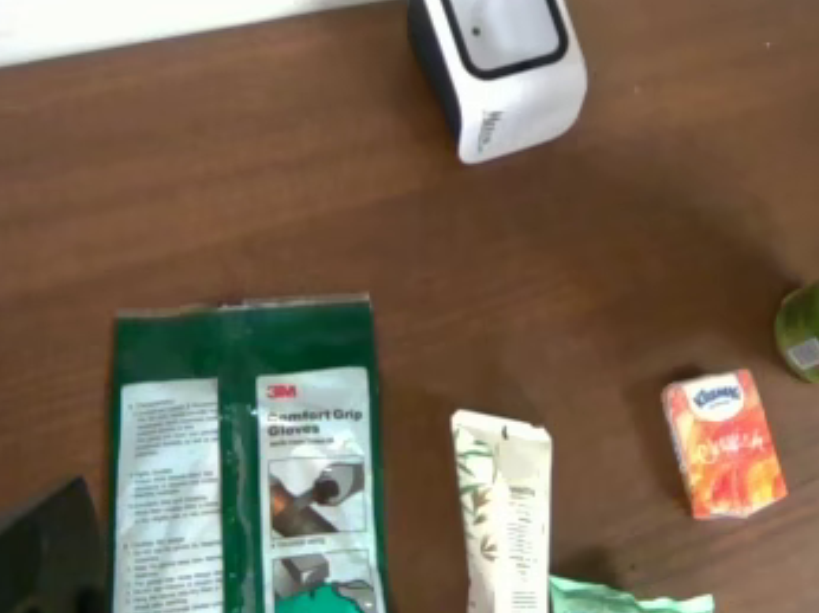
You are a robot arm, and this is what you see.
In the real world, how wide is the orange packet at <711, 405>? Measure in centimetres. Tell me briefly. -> In reality, the orange packet at <711, 405> is 5.8 centimetres wide.
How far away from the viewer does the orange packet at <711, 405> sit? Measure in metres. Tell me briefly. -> In camera coordinates, the orange packet at <711, 405> has a depth of 0.449 metres.
